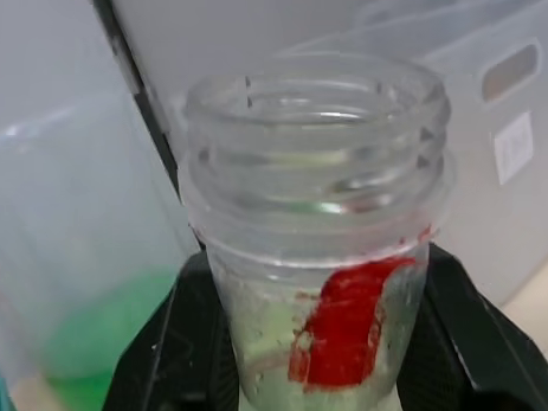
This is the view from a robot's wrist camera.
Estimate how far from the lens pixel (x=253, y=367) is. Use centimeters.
The depth is 7.0cm.
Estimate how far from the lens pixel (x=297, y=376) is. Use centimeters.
The depth is 6.7cm.
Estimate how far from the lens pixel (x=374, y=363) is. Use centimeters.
The depth is 6.6cm.
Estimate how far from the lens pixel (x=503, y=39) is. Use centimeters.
The depth is 32.5cm.
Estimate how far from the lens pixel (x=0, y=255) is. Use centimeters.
The depth is 33.8cm.
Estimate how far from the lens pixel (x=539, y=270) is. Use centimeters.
The depth is 42.8cm.
